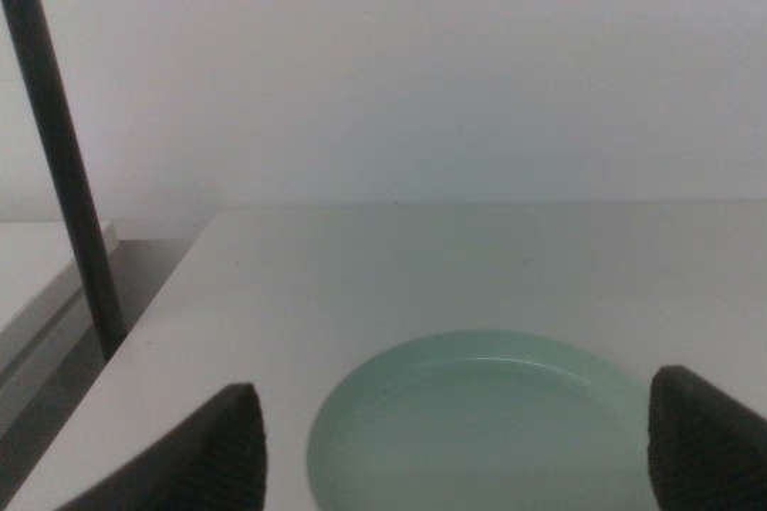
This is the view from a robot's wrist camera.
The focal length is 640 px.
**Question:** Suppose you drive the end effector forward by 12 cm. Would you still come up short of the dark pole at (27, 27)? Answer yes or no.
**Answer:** yes

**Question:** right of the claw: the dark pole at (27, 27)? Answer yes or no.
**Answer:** no

